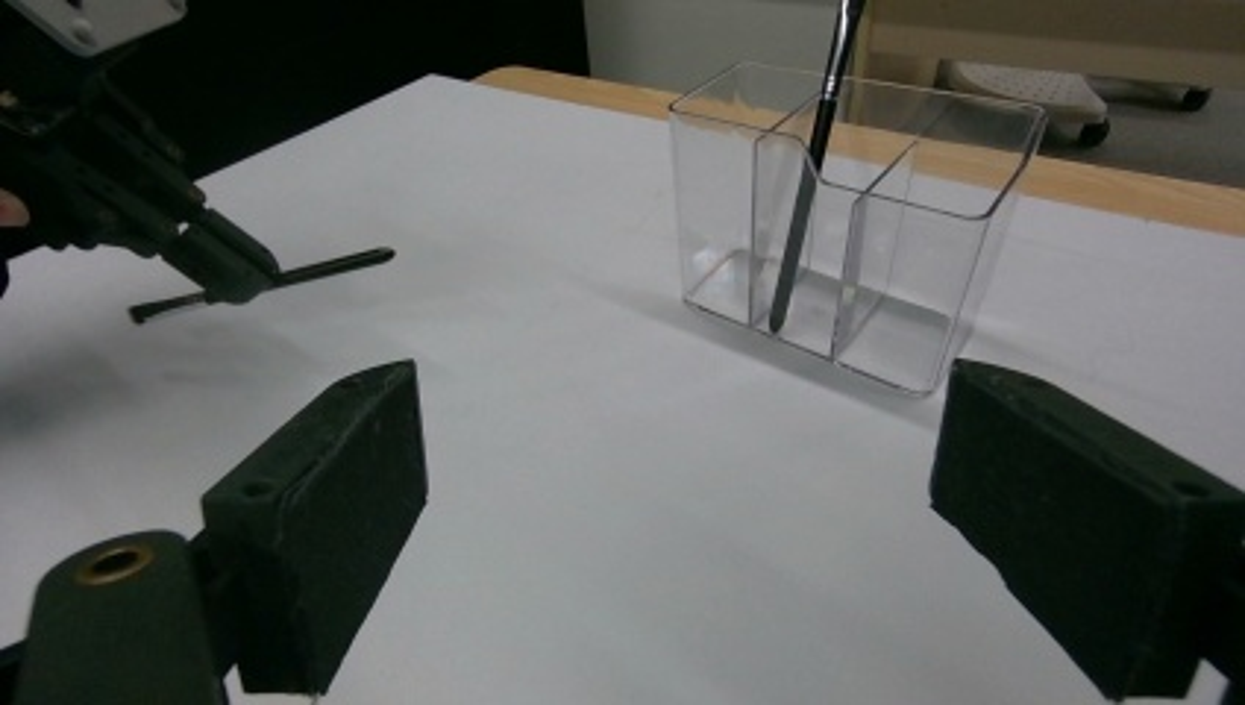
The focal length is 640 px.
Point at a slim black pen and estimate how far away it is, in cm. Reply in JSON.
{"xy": [797, 248], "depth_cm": 25.8}
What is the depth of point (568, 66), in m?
1.61
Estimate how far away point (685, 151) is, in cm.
26.7
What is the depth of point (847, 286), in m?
0.25
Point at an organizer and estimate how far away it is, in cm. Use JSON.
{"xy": [932, 148], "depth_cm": 25.6}
